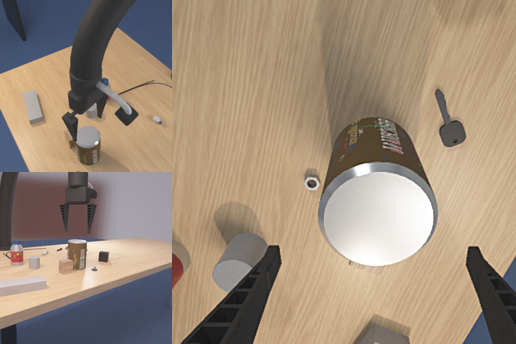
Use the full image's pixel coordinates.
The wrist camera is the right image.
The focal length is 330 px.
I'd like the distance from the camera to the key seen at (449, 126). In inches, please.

The camera is 11.1 in from the key seen at (449, 126).

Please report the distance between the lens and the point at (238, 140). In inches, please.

I'd say 11.9 in.

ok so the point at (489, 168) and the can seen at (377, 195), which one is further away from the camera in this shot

That's the point at (489, 168).

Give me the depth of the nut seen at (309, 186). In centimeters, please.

I'd estimate 31.2 cm.

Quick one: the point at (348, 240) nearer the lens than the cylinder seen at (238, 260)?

Yes

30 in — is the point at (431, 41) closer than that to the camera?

Yes

